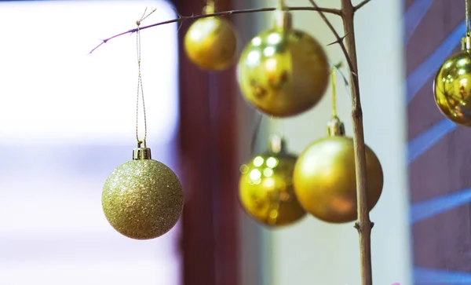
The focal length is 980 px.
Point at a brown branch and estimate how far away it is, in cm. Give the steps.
Position in the image: (216, 14)
Opposite edges: (91, 52), (338, 9)
Size in pixels = √((338 - 91)² + (52 - 9)²) = 251 px
Real size ≈ 15.3 cm
Depth = focal length × real size / size in pixels = 980 × 15.3 / 251 = 59.7 cm
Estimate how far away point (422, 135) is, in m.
0.78
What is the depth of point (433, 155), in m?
0.75
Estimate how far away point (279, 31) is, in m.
0.59
